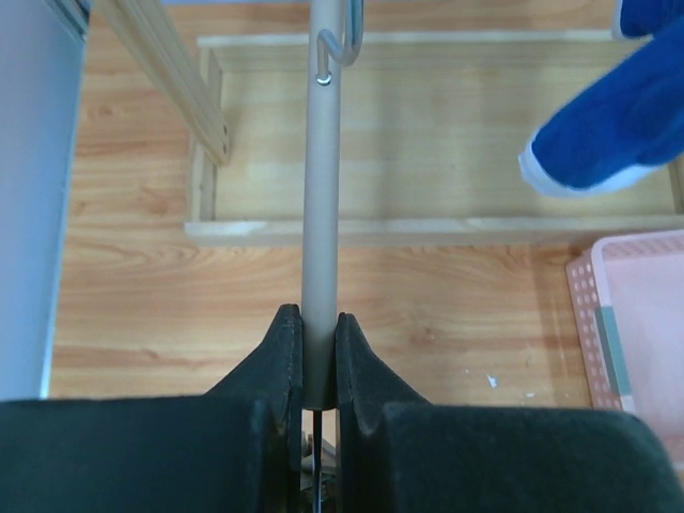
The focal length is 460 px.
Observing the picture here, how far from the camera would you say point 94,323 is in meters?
0.501

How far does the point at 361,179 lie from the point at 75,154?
0.347 metres

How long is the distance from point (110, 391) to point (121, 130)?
0.307 m

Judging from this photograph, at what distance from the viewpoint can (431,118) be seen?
0.554 meters

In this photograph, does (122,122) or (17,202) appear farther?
(122,122)

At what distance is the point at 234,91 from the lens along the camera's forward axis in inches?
22.02

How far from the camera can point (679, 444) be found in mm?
449

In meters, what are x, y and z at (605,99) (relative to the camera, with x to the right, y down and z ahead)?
(0.108, -0.064, 0.191)

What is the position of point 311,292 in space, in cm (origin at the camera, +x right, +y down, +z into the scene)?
(-0.9, 1.0, 12.9)

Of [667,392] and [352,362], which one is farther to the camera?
[667,392]

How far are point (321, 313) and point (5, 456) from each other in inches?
3.85

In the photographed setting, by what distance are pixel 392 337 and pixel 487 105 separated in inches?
11.79

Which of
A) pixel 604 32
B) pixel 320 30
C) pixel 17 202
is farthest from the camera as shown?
pixel 604 32

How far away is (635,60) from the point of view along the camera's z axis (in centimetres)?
17.8

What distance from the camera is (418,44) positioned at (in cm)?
52.9

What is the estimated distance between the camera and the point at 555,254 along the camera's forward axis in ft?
1.718

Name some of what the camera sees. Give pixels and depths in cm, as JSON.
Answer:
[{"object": "slim beige rod", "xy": [322, 193], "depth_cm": 13.2}, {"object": "small metal hook", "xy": [343, 48], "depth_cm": 14.2}]

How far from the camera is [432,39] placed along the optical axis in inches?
20.67
